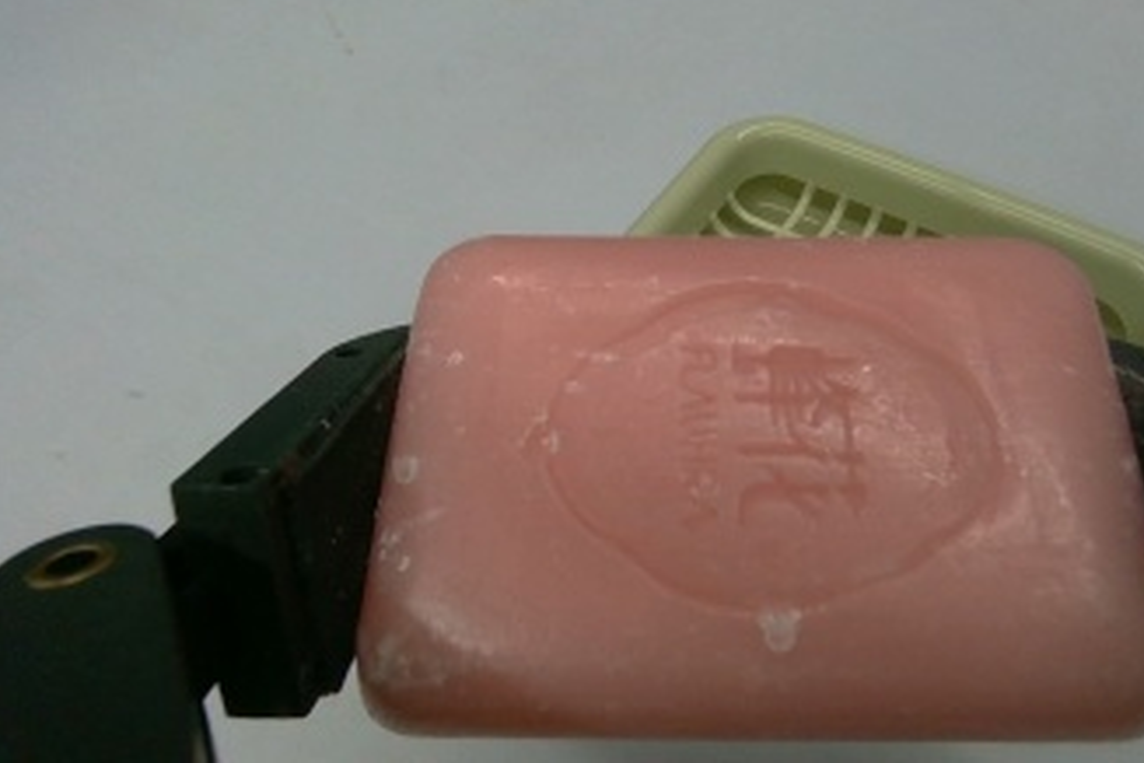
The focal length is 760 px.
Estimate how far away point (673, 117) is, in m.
0.26
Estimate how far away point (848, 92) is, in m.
0.26
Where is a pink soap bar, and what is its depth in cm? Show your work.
Pixel: (764, 512)
Endpoints: (383, 488), (1142, 488)
Size in the image = 1142 - 383 = 759 px
Actual size: about 7.3 cm
Distance = focal length * actual size / size in the image = 760 * 7.3 / 759 = 7.3 cm
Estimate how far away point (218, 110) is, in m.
0.28
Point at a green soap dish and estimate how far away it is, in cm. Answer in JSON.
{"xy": [781, 180], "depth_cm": 20.9}
